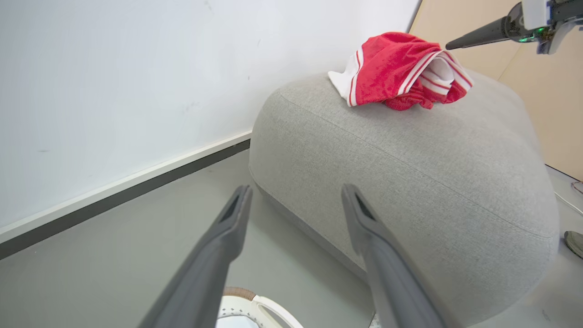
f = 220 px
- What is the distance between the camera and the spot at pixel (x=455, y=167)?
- ~31.7 centimeters.
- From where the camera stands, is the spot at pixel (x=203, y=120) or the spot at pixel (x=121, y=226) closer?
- The spot at pixel (x=121, y=226).
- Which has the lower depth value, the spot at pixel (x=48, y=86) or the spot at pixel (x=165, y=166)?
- The spot at pixel (x=48, y=86).
